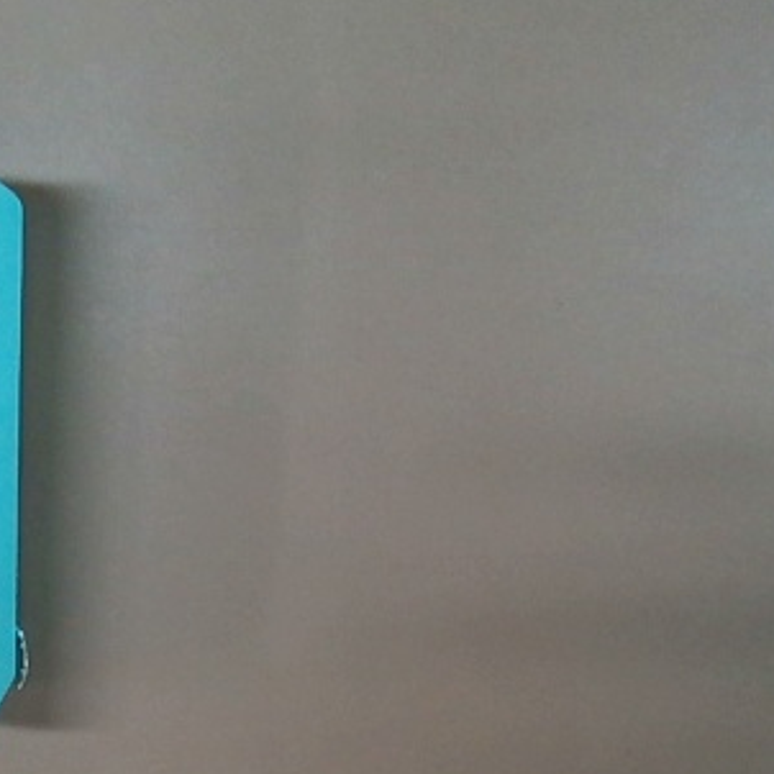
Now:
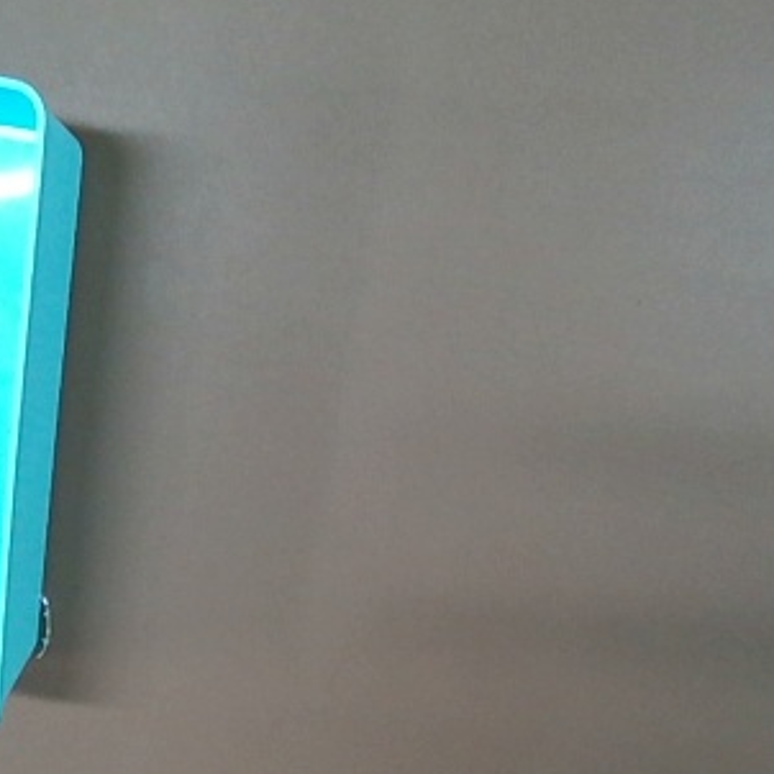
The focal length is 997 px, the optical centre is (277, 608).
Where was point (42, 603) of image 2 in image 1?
[17, 636]
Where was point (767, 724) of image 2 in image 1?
[727, 700]
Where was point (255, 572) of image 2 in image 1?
[218, 591]
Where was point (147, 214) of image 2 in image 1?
[87, 259]
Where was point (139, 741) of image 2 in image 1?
[122, 763]
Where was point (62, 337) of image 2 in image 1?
[16, 380]
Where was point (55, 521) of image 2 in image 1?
[24, 556]
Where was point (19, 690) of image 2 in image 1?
out of view
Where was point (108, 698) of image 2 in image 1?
[89, 723]
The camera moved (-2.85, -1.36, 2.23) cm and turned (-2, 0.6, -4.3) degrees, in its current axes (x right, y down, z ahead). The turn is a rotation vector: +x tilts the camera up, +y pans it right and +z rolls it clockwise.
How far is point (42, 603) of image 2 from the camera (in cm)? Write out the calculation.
Match in image 1: (17, 636)
Lens distortion: small
With the camera's turn undone = (17, 636) rotated by (2, -0.6, 4.3) degrees = (6, 581)
Parallax in x = 6 - 42 = -36 px
Pixels from centre = 6 - 277 = -271 px
Depth = (focal length * move right - pixels from centre * move ahead) / parallax = (997 * (-2.85) - (-271) * 2.23) / (-36) = (-2841.45 - (-604.33)) / (-36) = -2237.12 / (-36) = 62.1 cm
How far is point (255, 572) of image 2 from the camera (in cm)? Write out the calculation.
Match in image 1: (218, 591)
Lens distortion: small
With the camera's turn undone = (218, 591) rotated by (2, -0.6, 4.3) degrees = (210, 551)
Parallax in x = 210 - 255 = -45 px
Pixels from centre = 210 - 277 = -67 px
Depth = (focal length * move right - pixels from centre * move ahead) / parallax = (997 * (-2.85) - (-67) * 2.23) / (-45) = (-2841.45 - (-149.41)) / (-45) = -2692.04 / (-45) = 59.8 cm
